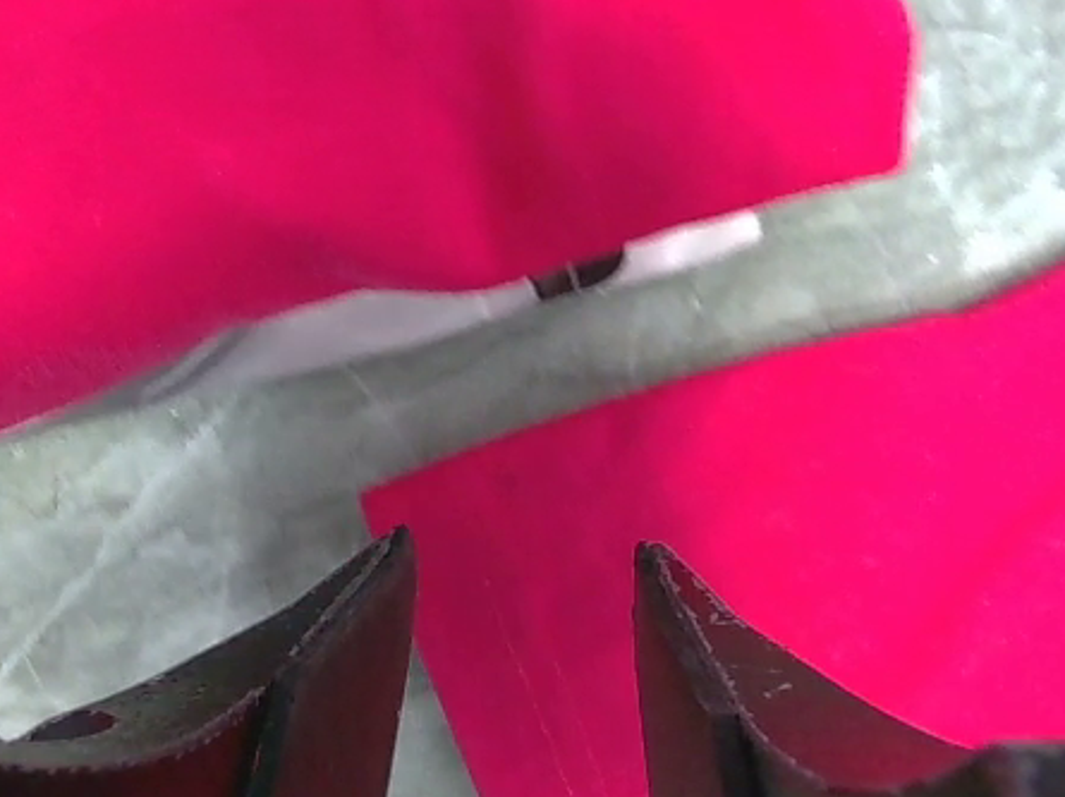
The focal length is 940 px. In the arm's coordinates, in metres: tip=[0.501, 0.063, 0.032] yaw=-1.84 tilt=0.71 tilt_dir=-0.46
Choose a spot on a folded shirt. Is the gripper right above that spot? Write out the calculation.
Folded shirt: at (276, 84)
Spot straight below the gripper: (511, 531)
Gap right in the picture: about -0.030 m
Gap up in the picture: about 0.063 m
Picture right, in the arm's axes = (cos(yaw), sin(yaw)) = (cos(-1.84), sin(-1.84)) = (-0.266, -0.964)
Picture up, in the arm's axes = (-sin(yaw), cos(yaw)) = (0.964, -0.266)
Move = gap right * picture right + gap up * picture up = -0.030 * (-0.266, -0.964) + 0.063 * (0.964, -0.266) = (0.069, 0.012) m
New position = tip + move = (0.501, 0.063) + (0.069, 0.012) = (0.570, 0.075) m
Length of the move = sqrt(0.069^2 + 0.012^2) = 0.070 m
Lined up (within 0.02 m)? 0.070 >= 0.02, so no
